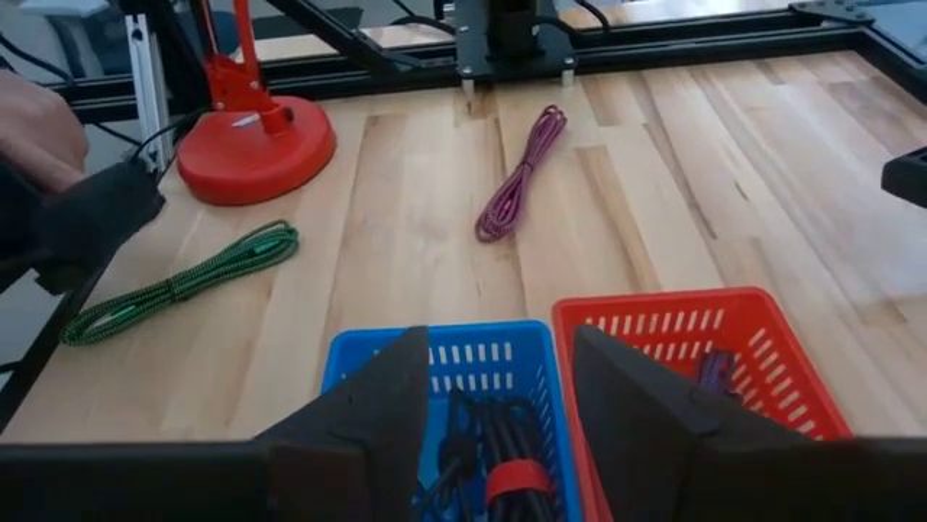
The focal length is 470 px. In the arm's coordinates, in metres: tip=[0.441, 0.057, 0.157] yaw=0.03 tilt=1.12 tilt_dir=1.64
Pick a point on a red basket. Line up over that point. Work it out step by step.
Red basket: at (674, 325)
Going straight down, the gripper lands at: (511, 504)
Error right in the picture ≈ 0.096 m
Error up in the picture ≈ 0.090 m
Picture right, in the arm's axes = (cos(yaw), sin(yaw)) = (cos(0.03), sin(0.03)) = (1.000, 0.030)
Picture up, in the arm's axes = (-sin(yaw), cos(yaw)) = (-0.030, 1.000)
Move = error right × picture right + error up × picture up = 0.096 × (1.000, 0.030) + 0.090 × (-0.030, 1.000) = (0.093, 0.093) m
New position = tip + move = (0.441, 0.057) + (0.093, 0.093) = (0.534, 0.150) m
Distance to move = √(0.093² + 0.093²) = 0.132 m
Lined up before the move (within 0.02 m)? 0.132 ≥ 0.02, so no
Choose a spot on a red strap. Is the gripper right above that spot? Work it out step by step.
Red strap: at (516, 476)
Going straight down, the gripper lands at: (511, 504)
Error right in the picture ≈ 0.002 m
Error up in the picture ≈ 0.010 m
Picture right, in the arm's axes = (cos(yaw), sin(yaw)) = (cos(0.03), sin(0.03)) = (1.000, 0.030)
Picture up, in the arm's axes = (-sin(yaw), cos(yaw)) = (-0.030, 1.000)
Move = error right × picture right + error up × picture up = 0.002 × (1.000, 0.030) + 0.010 × (-0.030, 1.000) = (0.002, 0.010) m
New position = tip + move = (0.441, 0.057) + (0.002, 0.010) = (0.443, 0.067) m
Distance to move = √(0.002² + 0.010²) = 0.010 m
Lined up (within 0.02 m)? 0.010 < 0.02, so yes
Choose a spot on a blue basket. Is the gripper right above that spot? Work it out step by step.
Blue basket: at (490, 360)
Going straight down, the gripper lands at: (511, 504)
Error right in the picture ≈ -0.006 m
Error up in the picture ≈ 0.076 m
Picture right, in the arm's axes = (cos(yaw), sin(yaw)) = (cos(0.03), sin(0.03)) = (1.000, 0.030)
Picture up, in the arm's axes = (-sin(yaw), cos(yaw)) = (-0.030, 1.000)
Move = error right × picture right + error up × picture up = -0.006 × (1.000, 0.030) + 0.076 × (-0.030, 1.000) = (-0.008, 0.076) m
New position = tip + move = (0.441, 0.057) + (-0.008, 0.076) = (0.433, 0.133) m
Distance to move = √((-0.008)² + 0.076²) = 0.076 m
Lined up (within 0.02 m)? 0.076 ≥ 0.02, so no
